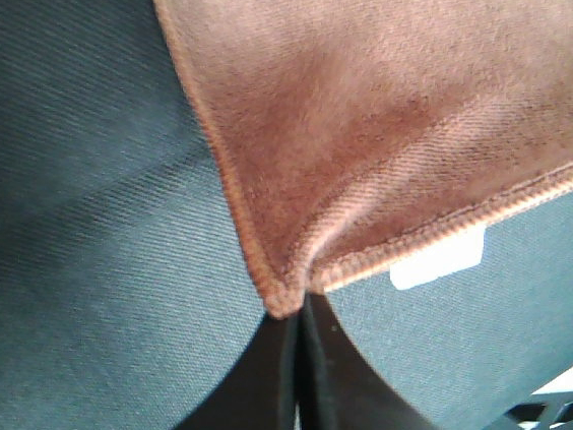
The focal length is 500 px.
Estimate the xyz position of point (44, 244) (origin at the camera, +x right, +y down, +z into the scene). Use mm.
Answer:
(-80, 10, 169)

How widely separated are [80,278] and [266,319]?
0.10 metres

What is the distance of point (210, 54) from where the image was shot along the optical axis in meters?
0.16

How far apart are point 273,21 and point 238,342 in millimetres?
131

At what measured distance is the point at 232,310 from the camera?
8.23 inches

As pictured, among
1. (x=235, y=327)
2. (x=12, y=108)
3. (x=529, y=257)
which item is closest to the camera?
(x=12, y=108)

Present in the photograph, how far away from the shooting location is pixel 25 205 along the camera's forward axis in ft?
0.53

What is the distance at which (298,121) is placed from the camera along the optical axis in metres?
0.16

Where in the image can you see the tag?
[438,262]

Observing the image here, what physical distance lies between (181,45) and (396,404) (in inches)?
4.88

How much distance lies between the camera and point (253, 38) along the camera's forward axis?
16.3cm

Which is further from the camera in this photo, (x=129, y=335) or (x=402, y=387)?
(x=402, y=387)

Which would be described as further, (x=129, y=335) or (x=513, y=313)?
(x=513, y=313)

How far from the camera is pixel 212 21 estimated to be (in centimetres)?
15.8

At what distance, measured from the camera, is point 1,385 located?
0.19 metres

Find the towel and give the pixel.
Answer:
[398,112]

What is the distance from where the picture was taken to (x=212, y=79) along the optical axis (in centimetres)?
16.0

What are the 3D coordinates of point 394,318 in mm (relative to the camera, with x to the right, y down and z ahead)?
(53, 51, 247)

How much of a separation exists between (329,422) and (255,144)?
0.10 m
